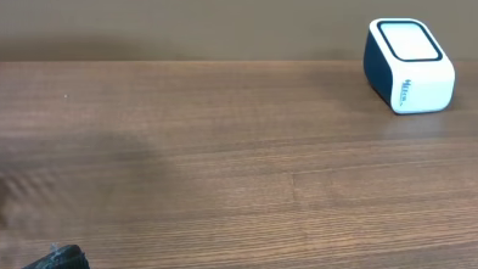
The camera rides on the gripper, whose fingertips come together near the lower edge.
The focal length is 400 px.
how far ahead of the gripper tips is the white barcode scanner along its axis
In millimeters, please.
The along-axis distance from the fingertips to the white barcode scanner works out to 392 millimetres.
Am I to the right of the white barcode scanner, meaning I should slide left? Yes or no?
No.
